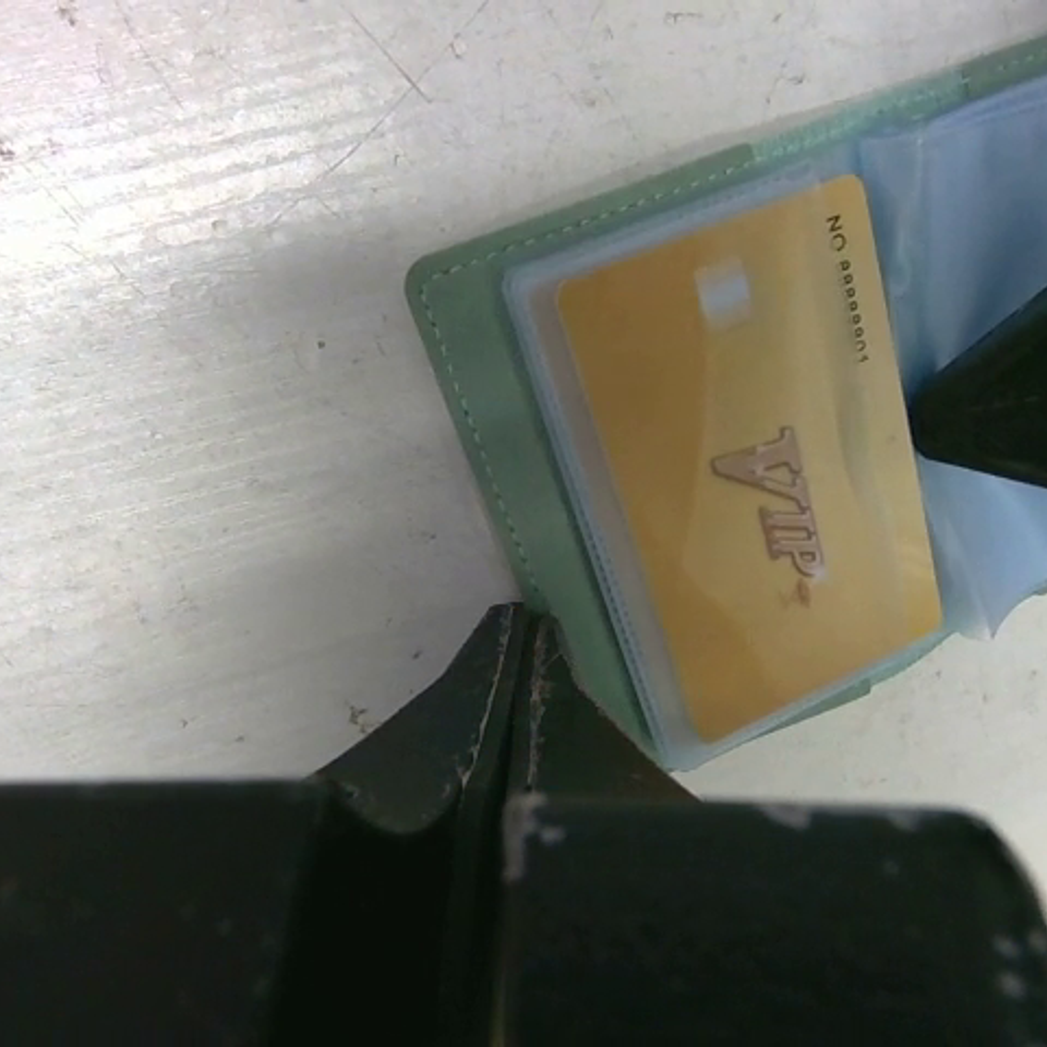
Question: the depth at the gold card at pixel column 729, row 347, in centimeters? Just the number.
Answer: 13.9

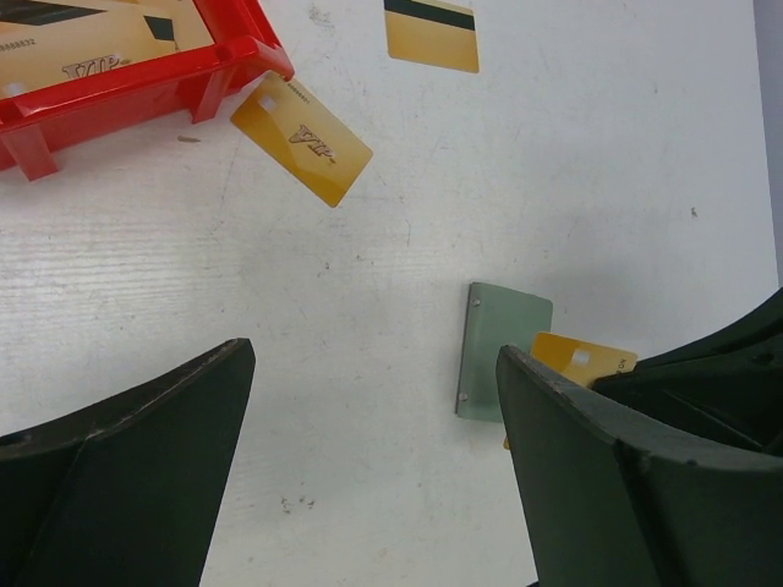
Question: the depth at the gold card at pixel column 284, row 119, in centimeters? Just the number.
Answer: 31.1

